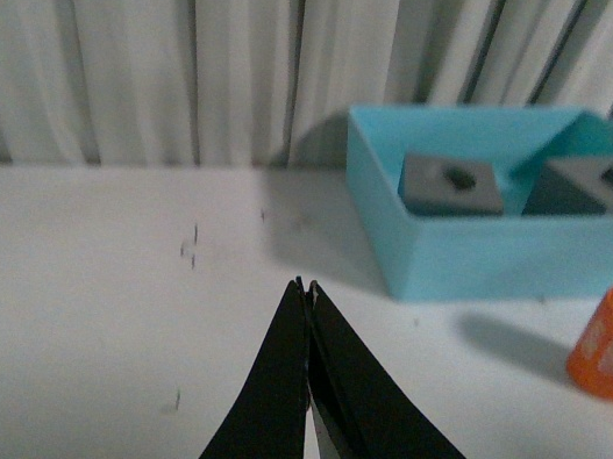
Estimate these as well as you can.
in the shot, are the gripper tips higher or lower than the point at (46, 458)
In the shot, the gripper tips appear higher than the point at (46, 458).
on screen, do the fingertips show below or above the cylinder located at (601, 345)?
The fingertips appear above the cylinder located at (601, 345) in the camera image.
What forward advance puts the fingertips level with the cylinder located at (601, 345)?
161 mm ahead.
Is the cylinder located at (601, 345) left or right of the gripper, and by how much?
For the cylinder located at (601, 345): 253 mm to the right.
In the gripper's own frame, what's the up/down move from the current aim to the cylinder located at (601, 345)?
Offset is 206 mm down.
